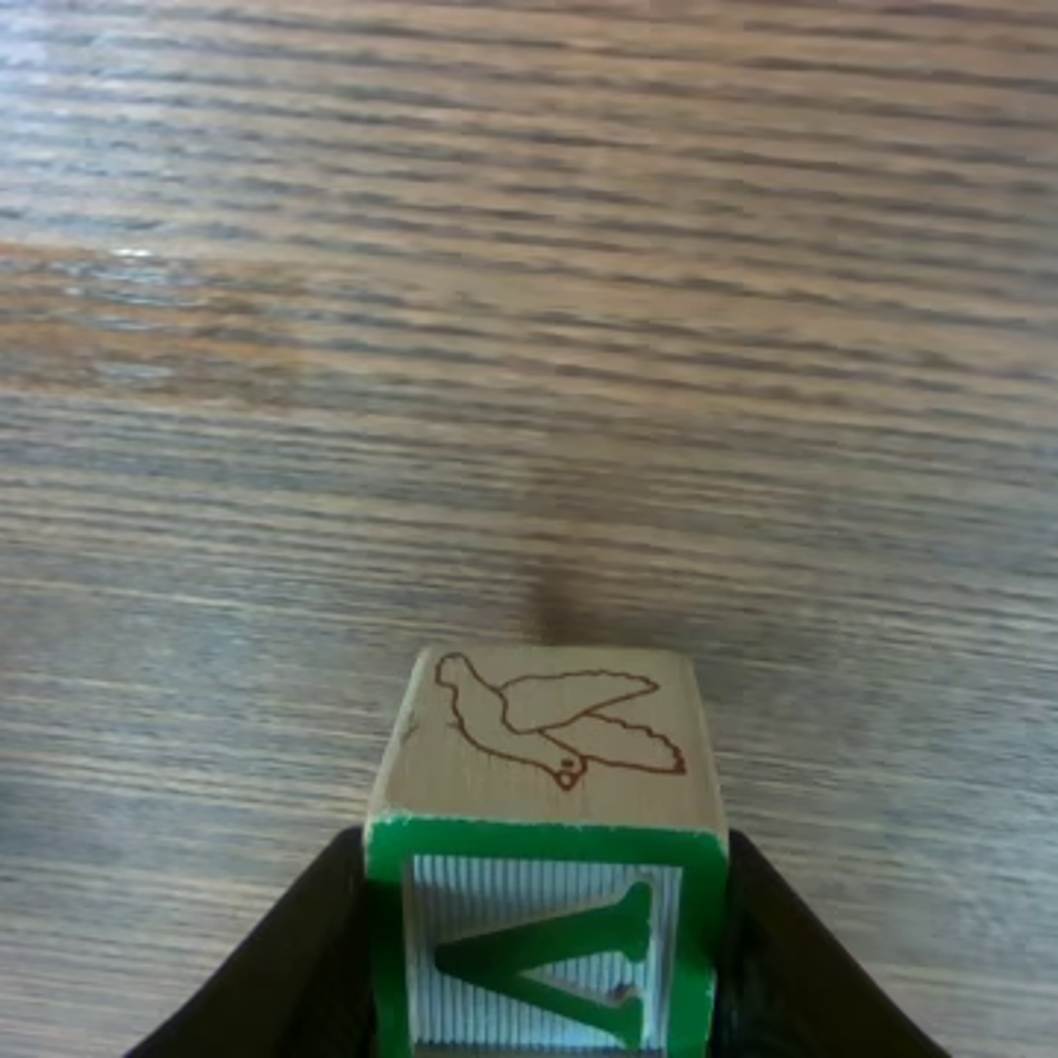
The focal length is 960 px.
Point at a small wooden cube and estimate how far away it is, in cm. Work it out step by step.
Pixel: (545, 818)
Opposite edges: (365, 852), (727, 852)
Size in the image = 727 - 365 = 362 px
Real size: about 3.0 cm
Distance from the camera = focal length * real size / size in the image = 960 * 3.0 / 362 = 8.0 cm
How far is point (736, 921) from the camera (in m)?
0.077
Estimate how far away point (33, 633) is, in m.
0.129
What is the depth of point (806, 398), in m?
0.110
